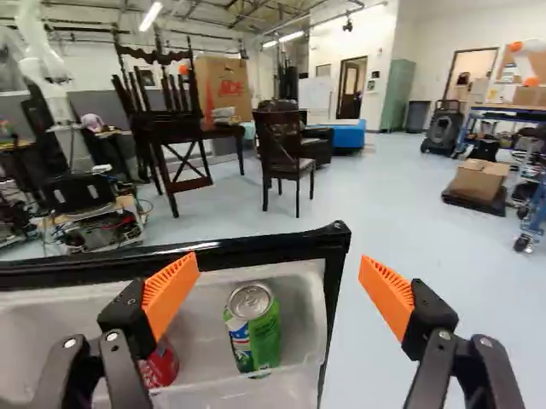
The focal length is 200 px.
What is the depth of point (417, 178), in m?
2.78
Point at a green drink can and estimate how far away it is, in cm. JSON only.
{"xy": [251, 311], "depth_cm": 22.6}
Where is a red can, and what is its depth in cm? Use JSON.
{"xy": [159, 368], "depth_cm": 23.9}
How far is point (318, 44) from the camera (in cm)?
648.4
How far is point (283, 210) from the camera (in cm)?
203.5
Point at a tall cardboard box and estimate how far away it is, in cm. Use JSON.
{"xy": [223, 78], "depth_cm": 211.6}
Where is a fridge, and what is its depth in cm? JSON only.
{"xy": [54, 297], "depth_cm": 22.2}
